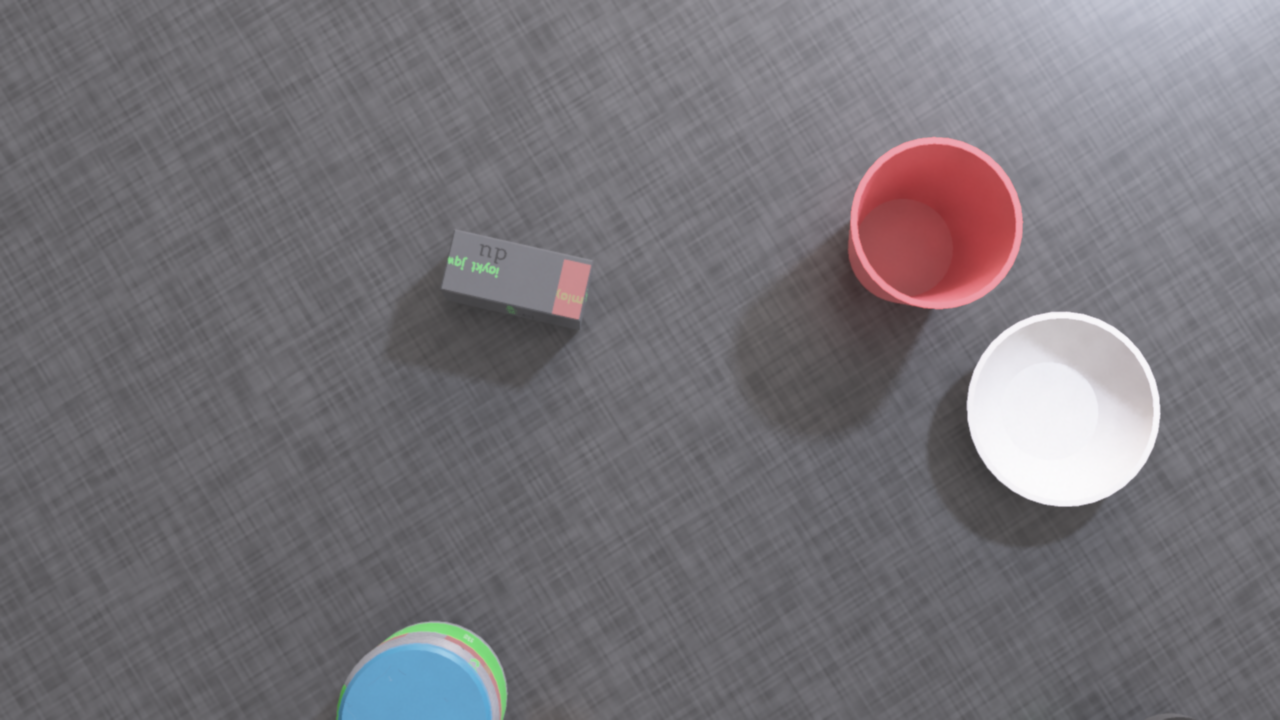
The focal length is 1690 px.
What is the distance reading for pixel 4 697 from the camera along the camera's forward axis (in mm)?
884

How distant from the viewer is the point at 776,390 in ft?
2.989

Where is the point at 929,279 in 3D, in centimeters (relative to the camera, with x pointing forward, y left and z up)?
(91.5, -15.6, 4.3)

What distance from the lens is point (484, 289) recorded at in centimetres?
86.1

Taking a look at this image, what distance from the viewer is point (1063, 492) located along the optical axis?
2.921 feet

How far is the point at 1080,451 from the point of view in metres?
0.910

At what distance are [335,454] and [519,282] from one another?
0.459 ft

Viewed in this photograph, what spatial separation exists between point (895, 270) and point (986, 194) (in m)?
0.077

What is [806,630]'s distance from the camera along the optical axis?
901mm

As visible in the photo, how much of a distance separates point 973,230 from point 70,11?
0.497 meters

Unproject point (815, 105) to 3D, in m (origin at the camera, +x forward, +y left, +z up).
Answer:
(0.924, -0.096, 0.139)

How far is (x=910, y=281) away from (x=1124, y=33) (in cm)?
18.4

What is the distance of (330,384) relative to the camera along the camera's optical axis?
2.961ft

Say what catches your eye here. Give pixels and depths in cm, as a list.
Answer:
- cup (934, 224): 91.7 cm

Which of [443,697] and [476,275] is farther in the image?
[476,275]

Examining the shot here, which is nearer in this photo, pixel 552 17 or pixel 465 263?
pixel 465 263

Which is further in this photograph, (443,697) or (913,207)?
(913,207)

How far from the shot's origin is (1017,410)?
0.911 m
